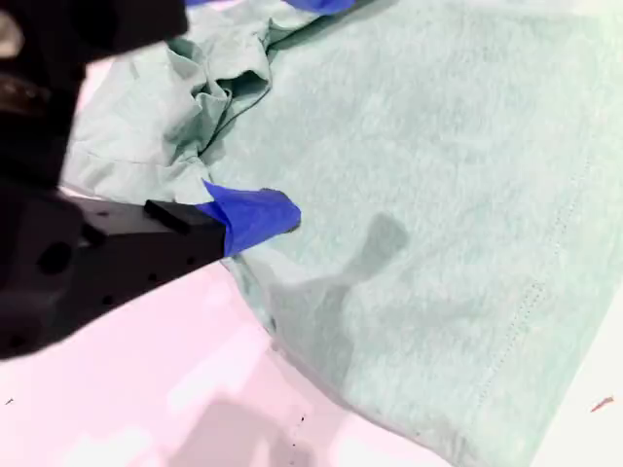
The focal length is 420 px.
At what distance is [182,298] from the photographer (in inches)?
6.22

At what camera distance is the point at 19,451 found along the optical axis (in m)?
0.154
